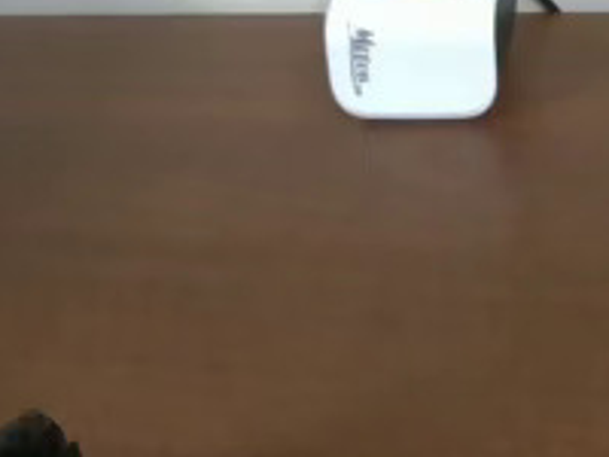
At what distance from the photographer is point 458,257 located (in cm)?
41.7

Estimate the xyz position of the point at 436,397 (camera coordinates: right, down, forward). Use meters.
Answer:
(0.047, 0.059, 0.352)

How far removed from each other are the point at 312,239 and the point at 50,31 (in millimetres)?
356

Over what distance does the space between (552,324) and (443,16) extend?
7.41 inches

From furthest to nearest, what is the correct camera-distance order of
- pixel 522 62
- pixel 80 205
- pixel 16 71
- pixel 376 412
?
pixel 16 71, pixel 522 62, pixel 80 205, pixel 376 412

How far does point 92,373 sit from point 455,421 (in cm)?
14.2

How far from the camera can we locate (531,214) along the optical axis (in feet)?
1.415

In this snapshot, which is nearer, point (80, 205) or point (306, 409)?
point (306, 409)

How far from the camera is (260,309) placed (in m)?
0.416

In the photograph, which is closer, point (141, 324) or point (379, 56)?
point (141, 324)

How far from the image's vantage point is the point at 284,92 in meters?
0.580

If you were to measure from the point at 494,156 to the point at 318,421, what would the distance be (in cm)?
17.9

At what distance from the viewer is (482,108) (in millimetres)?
504

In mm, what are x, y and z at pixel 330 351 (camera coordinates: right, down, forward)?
(12, 45, 385)

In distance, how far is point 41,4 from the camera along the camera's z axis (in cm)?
76.6

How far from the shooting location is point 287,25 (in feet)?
2.185

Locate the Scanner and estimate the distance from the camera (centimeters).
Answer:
(424, 7), 49.5 centimeters

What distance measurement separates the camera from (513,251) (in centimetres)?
41.1
